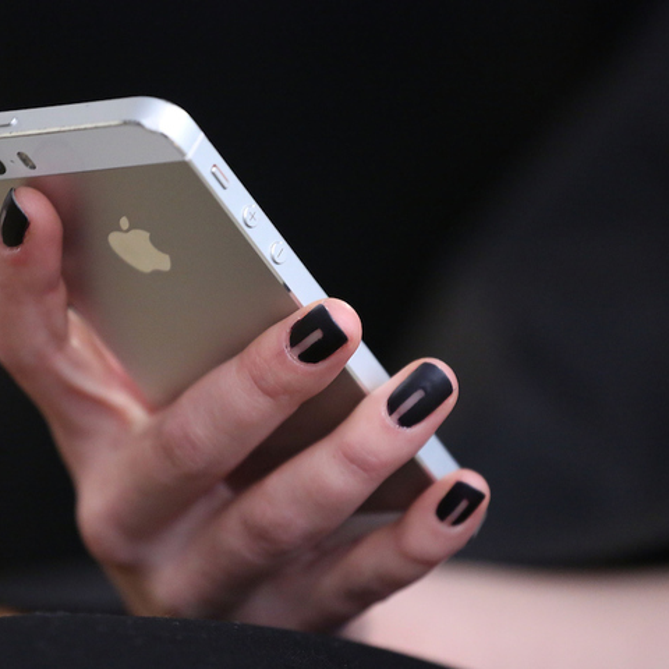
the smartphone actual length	11.5 cm
